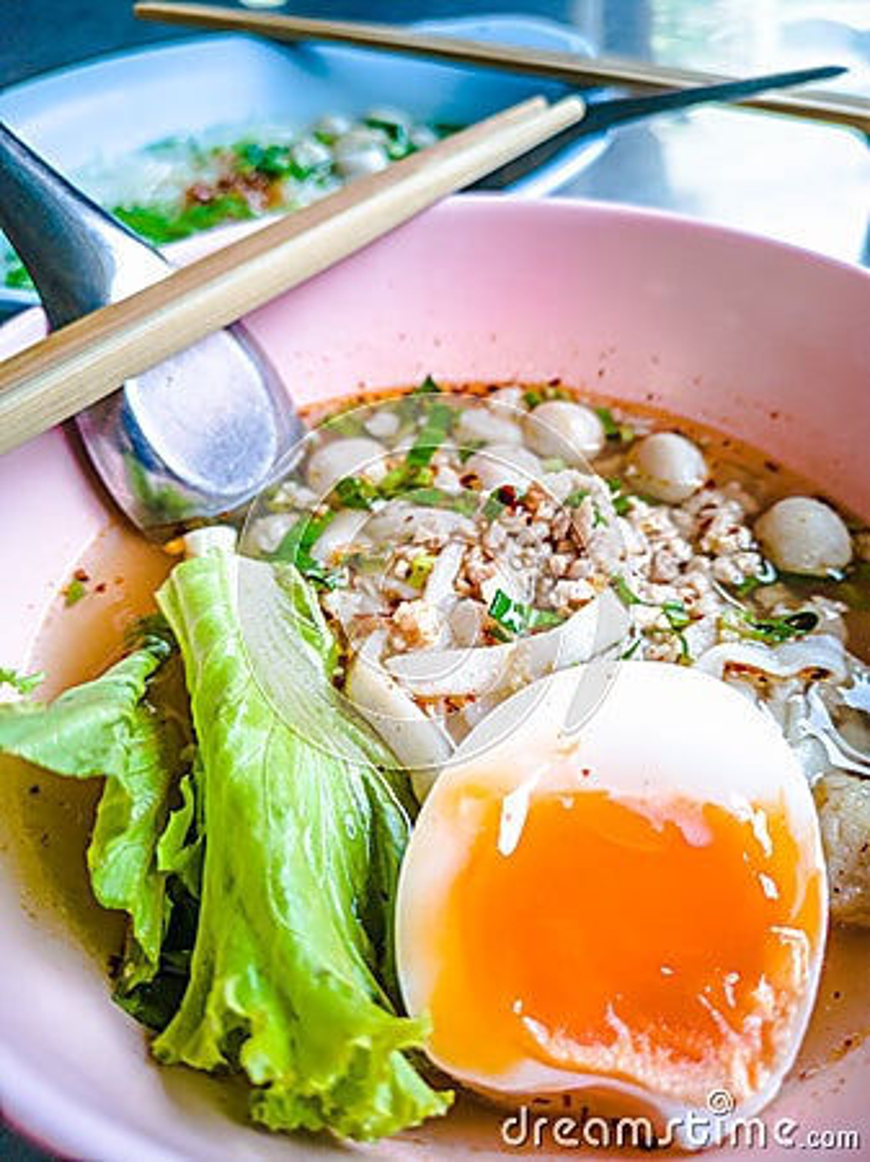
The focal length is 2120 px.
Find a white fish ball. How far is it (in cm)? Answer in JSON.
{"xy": [804, 535], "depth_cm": 32.7}
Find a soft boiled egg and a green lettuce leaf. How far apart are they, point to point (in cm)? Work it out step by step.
Soft boiled egg: pixel (615, 899), depth ≈ 25.2 cm
Green lettuce leaf: pixel (290, 871), depth ≈ 25.4 cm
Gap in the image plane ≈ 3.9 cm
Depth gap = 25.4 - 25.2 = 0.2 cm
Straight-line distance = √(gap in the image plane² + depth gap²) = √(3.9² + 0.2²) = 3.9 cm
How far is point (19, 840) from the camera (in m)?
0.272
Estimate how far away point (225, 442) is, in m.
0.335
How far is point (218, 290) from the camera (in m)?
0.316
